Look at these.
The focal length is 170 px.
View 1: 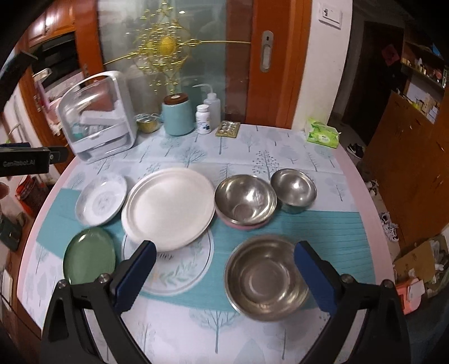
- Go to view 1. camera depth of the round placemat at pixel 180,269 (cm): 30
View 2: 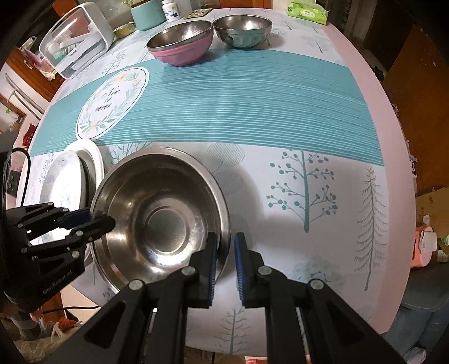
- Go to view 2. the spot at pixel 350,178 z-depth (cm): 17
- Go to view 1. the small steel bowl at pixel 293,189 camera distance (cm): 38
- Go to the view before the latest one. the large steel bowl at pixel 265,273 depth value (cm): 29
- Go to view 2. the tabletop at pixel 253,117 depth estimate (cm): 20
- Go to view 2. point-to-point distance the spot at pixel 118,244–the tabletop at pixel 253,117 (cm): 22
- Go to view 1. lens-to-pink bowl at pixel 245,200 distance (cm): 36
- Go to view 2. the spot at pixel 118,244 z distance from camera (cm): 16
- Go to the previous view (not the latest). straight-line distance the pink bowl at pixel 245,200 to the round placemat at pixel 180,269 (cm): 19
